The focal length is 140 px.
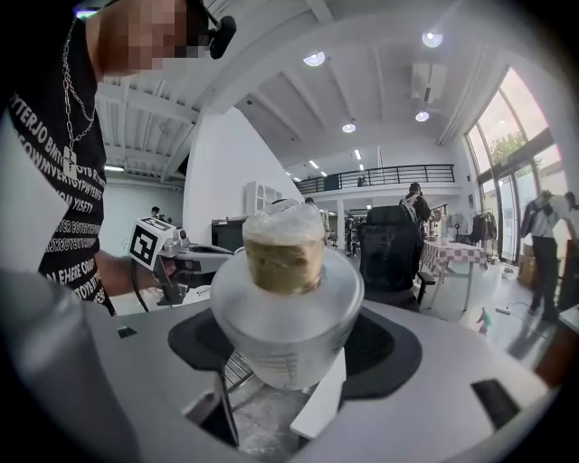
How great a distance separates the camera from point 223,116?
1288 millimetres

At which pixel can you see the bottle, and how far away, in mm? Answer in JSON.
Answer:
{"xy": [285, 290], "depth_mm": 59}

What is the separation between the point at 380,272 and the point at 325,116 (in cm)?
672.1

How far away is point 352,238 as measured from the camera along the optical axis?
429.6 cm

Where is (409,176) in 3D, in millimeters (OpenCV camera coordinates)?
(4901, -2193, 4360)

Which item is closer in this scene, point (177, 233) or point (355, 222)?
point (177, 233)

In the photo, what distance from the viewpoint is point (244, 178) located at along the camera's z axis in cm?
270.4

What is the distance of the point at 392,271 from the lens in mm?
978

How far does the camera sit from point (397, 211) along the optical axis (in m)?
1.010

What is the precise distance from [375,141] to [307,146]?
10.918 ft

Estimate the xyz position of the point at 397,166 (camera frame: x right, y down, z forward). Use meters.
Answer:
(4.546, -2.680, 4.609)

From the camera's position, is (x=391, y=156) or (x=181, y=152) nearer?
(x=181, y=152)

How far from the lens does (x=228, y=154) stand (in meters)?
2.309

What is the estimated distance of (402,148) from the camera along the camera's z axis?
4.429 metres

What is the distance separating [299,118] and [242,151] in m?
4.515

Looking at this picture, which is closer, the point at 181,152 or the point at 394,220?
the point at 394,220

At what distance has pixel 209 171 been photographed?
1260mm

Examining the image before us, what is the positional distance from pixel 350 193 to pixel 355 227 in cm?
222.7
